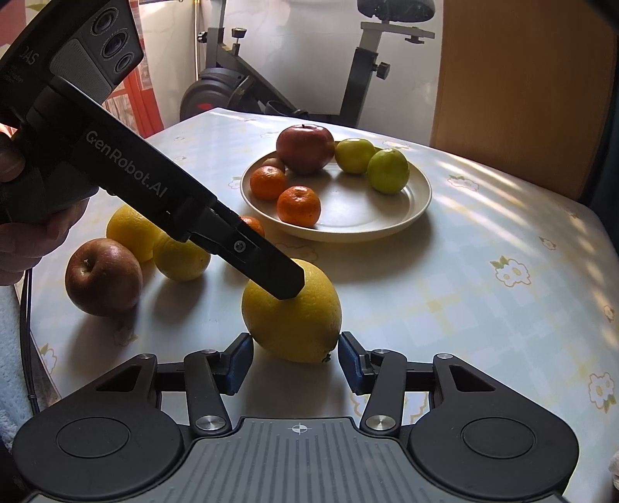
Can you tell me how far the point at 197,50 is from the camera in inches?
41.11

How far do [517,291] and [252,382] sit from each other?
8.93 inches

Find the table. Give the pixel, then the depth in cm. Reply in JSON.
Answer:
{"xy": [484, 248], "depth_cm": 23.6}

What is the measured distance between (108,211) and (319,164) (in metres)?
0.282

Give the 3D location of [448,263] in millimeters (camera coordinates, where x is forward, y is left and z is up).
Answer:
(225, -130, 7)

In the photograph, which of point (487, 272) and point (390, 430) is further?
point (487, 272)

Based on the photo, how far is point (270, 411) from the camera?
0.152 meters

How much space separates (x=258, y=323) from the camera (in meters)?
0.134

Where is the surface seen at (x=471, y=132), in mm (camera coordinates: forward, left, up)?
(385, -298, 236)

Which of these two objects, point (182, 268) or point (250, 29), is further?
point (250, 29)

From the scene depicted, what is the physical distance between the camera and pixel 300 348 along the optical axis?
131 mm

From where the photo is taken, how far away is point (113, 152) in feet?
0.230

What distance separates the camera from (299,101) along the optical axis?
111.0 cm

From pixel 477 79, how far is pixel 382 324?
431mm

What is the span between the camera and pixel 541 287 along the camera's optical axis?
19.7 centimetres

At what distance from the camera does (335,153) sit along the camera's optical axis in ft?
1.030

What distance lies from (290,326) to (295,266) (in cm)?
2.7

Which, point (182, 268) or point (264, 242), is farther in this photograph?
point (182, 268)
